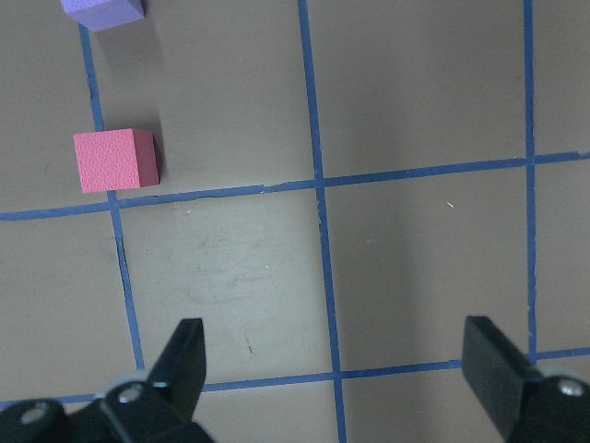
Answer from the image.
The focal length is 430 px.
How much distance separates the camera from the pinkish-red block seen at column 115, row 161? A rough figure will do. Maybe 43 cm.
Between the pinkish-red block seen at column 115, row 161 and the spot at pixel column 398, row 227, how far is it? A rough figure will do. Just about 31 cm.
Next, the distance between the spot at pixel column 538, row 217 and the spot at pixel column 182, row 116. A rough figure will do. About 42 cm apart.
depth from camera for the spot at pixel column 214, row 221
A rough figure will do. It's roughly 50 cm from the lens.
Depth estimate for the spot at pixel column 158, row 315, please. A rough figure will do. It's 52 cm away.
Measure the spot at pixel column 441, row 169 to the spot at pixel column 158, row 315, straight line. A rough figure will do. That's roughly 38 cm.
Checking: how far is the spot at pixel column 398, row 227 from my camera right now? A rough figure will do. 50 cm or so.
